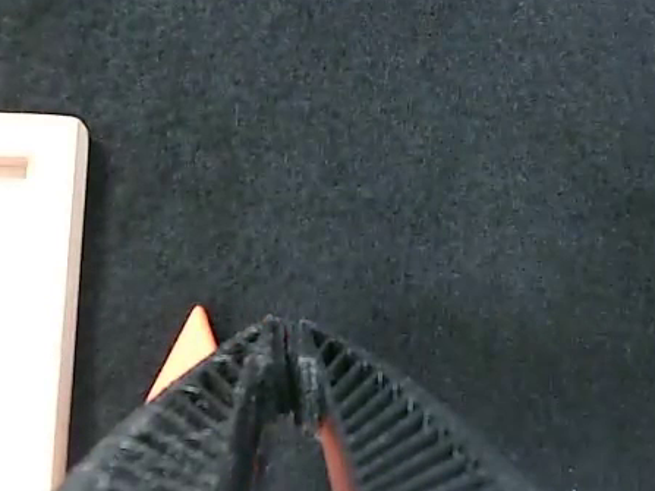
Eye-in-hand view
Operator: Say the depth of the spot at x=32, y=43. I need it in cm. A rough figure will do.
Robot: approx. 16 cm
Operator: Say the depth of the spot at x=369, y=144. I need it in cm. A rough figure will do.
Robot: approx. 16 cm
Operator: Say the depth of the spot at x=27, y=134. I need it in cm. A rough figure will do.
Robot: approx. 15 cm
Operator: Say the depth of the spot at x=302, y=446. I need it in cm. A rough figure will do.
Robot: approx. 15 cm
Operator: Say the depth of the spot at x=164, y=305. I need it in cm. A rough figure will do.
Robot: approx. 15 cm
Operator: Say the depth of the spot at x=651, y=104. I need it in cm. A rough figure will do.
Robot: approx. 17 cm
